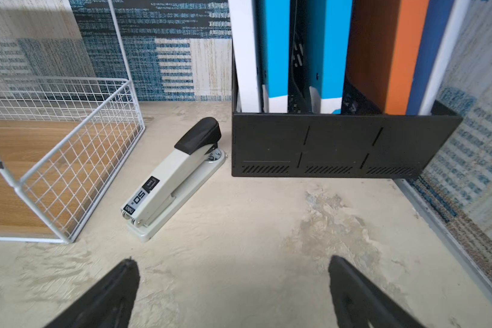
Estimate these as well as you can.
How far ahead of the fingertips, along the gripper's axis, is the grey-and-black stapler near column 173, row 176? In centimetres, please. -> Around 12.6 cm.
The grey-and-black stapler near column 173, row 176, left of the hand or right of it? -> Left.
Suppose you drive the end effector forward by 31 cm. Would you still come up short of the black file holder near column 338, row 145? -> No.
The gripper needs to line up with the black file holder near column 338, row 145; what side-to-side move does that take? In centimetres, please. -> Right: 12.8 cm.
